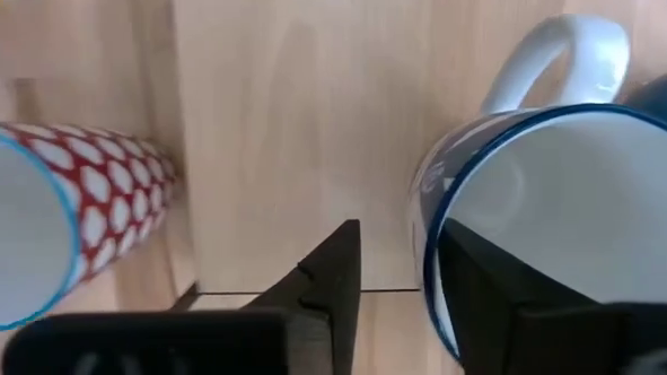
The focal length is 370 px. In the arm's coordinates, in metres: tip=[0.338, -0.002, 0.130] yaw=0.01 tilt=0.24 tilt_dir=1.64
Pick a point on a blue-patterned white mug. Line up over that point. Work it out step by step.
Blue-patterned white mug: pixel (616, 240)
Where the gripper would land: (386, 186)
Gap right in the picture ≈ 0.070 m
Gap up in the picture ≈ -0.004 m
Picture right, in the arm's axes = (cos(yaw), sin(yaw)) = (cos(0.01), sin(0.01)) = (1.000, 0.010)
Picture up, in the arm's axes = (-sin(yaw), cos(yaw)) = (-0.010, 1.000)
Move = gap right * picture right + gap up * picture up = 0.070 * (1.000, 0.010) + (-0.004) * (-0.010, 1.000) = (0.070, -0.003) m
New position = tip + move = (0.338, -0.002) + (0.070, -0.003) = (0.408, -0.005) m
Distance to move = sqrt(0.070^2 + (-0.003)^2) = 0.070 m
Already lined up (within 0.02 m)? 0.070 >= 0.02, so no
